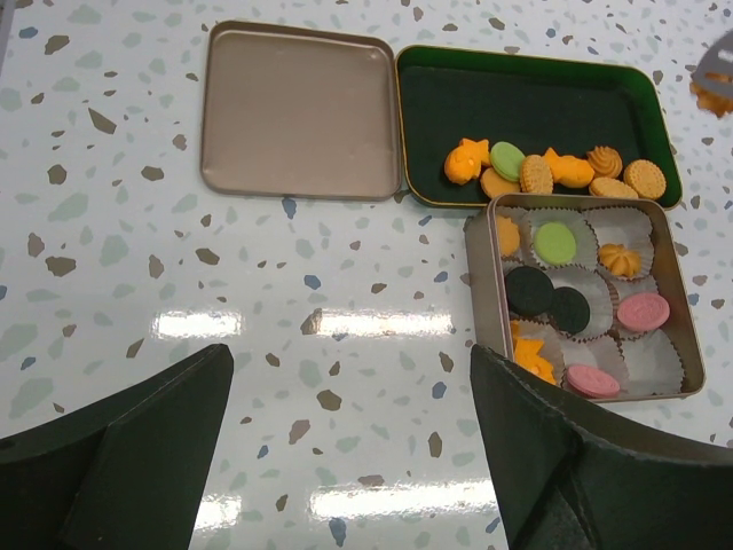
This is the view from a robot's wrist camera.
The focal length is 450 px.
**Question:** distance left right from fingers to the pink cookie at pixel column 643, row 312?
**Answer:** right by 26.5 cm

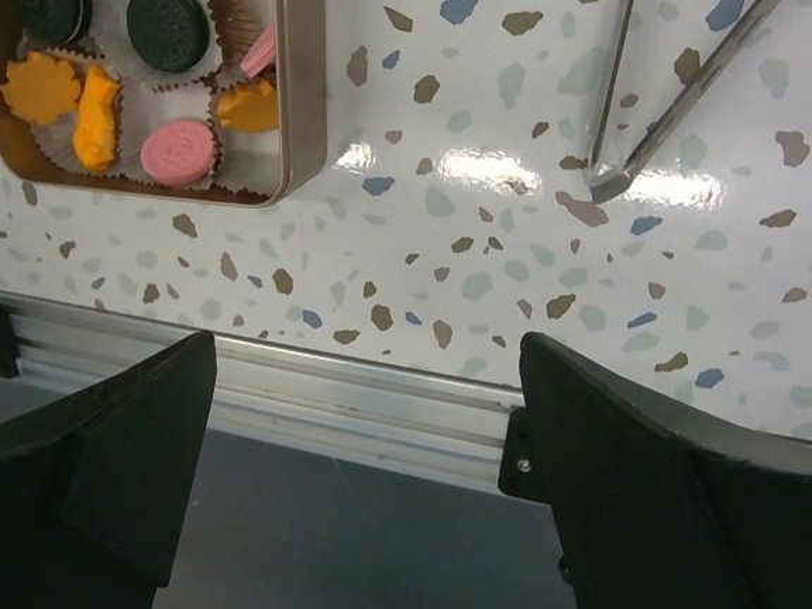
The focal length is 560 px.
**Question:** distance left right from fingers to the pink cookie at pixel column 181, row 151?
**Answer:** left by 11.1 cm

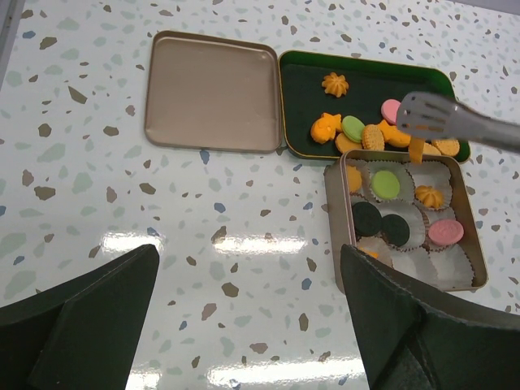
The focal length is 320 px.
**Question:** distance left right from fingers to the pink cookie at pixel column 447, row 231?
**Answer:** right by 26.2 cm

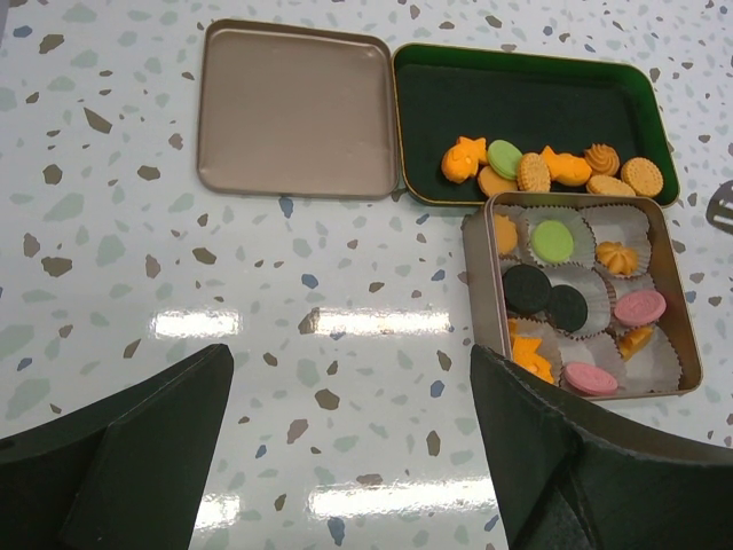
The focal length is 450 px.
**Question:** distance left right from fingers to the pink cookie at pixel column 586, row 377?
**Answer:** right by 19.8 cm

